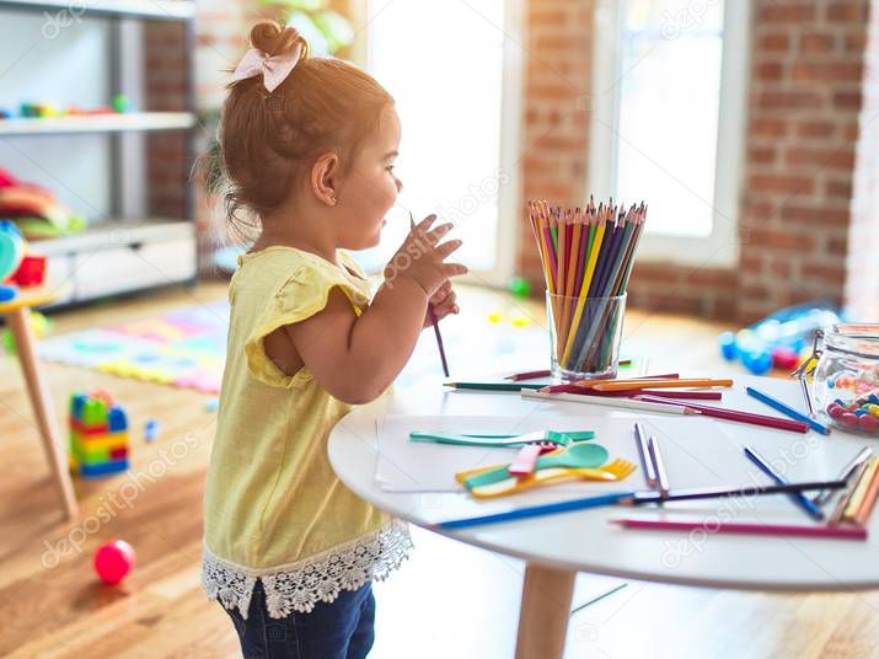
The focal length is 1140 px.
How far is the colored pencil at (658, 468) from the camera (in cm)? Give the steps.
Edge pixels: (653, 435), (664, 496)
True size across the line of sight ≈ 4.8 cm
Size in the image = √((664 - 653)² + (496 - 435)²) = 62 px
Distance = focal length · true size / size in the image = 1140 · 4.8 / 62 = 88.3 cm
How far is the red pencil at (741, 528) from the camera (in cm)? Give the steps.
Edge pixels: (615, 522), (867, 533)
True size across the line of sight ≈ 17.2 cm
Size in the image = √((867 - 615)² + (533 - 522)²) = 252 px
Distance = focal length · true size / size in the image = 1140 · 17.2 / 252 = 77.8 cm
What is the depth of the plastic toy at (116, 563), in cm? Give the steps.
Edge pixels: (115, 540), (115, 587)
True size across the line of sight ≈ 7.6 cm
Size in the image = 587 - 540 = 47 px
Distance = focal length · true size / size in the image = 1140 · 7.6 / 47 = 184.3 cm
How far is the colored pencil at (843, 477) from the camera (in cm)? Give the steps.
Edge pixels: (816, 505), (872, 450)
True size across the line of sight ≈ 6.2 cm
Size in the image = √((872 - 816)² + (505 - 450)²) = 78 px
Distance = focal length · true size / size in the image = 1140 · 6.2 / 78 = 90.6 cm
